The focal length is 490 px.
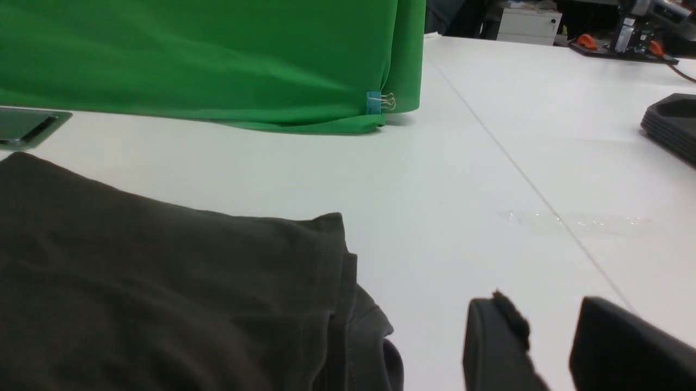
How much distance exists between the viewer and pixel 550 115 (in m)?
0.81

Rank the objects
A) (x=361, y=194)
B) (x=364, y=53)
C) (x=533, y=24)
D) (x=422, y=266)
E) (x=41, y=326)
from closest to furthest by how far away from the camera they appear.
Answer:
(x=41, y=326)
(x=422, y=266)
(x=361, y=194)
(x=364, y=53)
(x=533, y=24)

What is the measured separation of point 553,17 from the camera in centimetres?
323.1

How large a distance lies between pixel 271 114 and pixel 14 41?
31.7 centimetres

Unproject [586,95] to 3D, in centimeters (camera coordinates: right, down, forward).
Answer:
(43.0, -20.5, 93.4)

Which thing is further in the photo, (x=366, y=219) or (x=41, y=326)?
(x=366, y=219)

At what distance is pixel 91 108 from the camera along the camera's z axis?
2.098 ft

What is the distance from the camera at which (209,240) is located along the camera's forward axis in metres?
0.39

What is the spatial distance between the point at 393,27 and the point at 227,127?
249 millimetres

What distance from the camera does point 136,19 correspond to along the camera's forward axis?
0.60m

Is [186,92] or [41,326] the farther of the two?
[186,92]

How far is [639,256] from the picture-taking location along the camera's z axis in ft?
1.54

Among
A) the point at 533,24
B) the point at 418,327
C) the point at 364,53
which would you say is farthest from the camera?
the point at 533,24

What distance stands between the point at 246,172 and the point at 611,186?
0.43 m

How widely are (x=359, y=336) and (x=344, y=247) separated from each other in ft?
0.37

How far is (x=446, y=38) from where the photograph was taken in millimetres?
1244

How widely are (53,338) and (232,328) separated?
102mm

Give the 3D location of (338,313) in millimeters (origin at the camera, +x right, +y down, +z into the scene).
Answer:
(-13, 73, 332)

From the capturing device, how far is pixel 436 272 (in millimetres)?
417

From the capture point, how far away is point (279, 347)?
0.30 meters

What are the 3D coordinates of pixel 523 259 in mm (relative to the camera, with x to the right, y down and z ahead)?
(149, 50, 445)

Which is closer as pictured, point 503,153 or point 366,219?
point 366,219

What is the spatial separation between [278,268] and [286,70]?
0.35 metres
